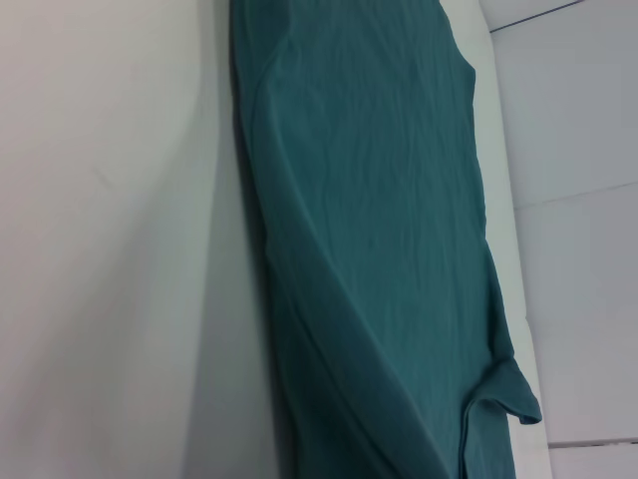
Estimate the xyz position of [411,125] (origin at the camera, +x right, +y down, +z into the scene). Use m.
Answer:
(0.085, -0.102, 0.522)

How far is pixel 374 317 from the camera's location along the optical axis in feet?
1.183

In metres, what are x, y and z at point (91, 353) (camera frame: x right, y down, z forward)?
(-0.063, 0.031, 0.174)

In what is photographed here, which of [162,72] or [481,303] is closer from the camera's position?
[162,72]

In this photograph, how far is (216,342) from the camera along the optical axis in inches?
8.94

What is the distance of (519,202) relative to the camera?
3.314 ft

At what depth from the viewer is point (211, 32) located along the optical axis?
26.8cm

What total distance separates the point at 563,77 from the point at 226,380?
101.6cm

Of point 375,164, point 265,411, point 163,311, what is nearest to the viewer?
point 163,311

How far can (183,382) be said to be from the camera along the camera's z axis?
20.6 centimetres

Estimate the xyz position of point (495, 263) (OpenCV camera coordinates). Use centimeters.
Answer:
(23.1, 2.6, 76.6)

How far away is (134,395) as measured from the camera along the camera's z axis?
186 millimetres

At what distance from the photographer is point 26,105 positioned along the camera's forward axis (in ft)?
0.562

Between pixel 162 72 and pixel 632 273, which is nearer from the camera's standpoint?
pixel 162 72

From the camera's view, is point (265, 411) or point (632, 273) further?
point (632, 273)

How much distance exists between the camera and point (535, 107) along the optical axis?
106.9 centimetres

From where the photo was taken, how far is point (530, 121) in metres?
1.063

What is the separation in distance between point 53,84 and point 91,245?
4.9 cm

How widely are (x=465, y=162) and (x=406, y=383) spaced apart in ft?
1.233

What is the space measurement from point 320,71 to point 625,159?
2.467 feet

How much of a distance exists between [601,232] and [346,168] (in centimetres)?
68.8

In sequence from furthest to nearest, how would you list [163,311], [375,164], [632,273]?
[632,273], [375,164], [163,311]

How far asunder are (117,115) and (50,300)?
2.74 inches
